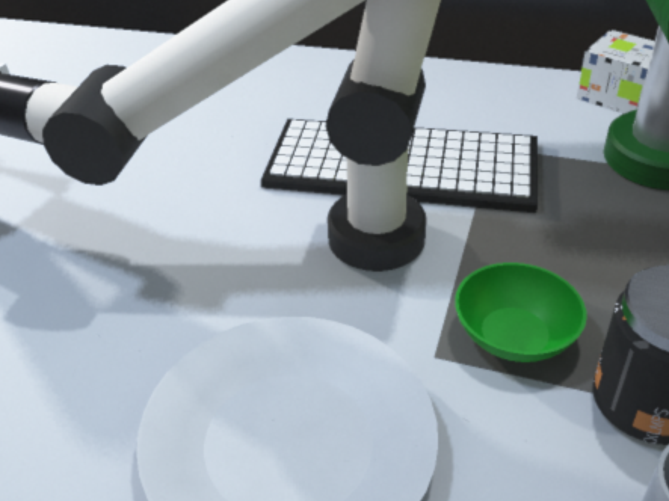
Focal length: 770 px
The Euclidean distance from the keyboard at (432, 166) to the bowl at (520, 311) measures twenty-two centimetres.
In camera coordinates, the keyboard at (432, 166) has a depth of eighty-seven centimetres.
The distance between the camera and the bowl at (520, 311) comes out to seventy-two centimetres.
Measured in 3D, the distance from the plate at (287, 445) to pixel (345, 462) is five centimetres.
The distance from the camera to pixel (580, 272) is seventy-seven centimetres.
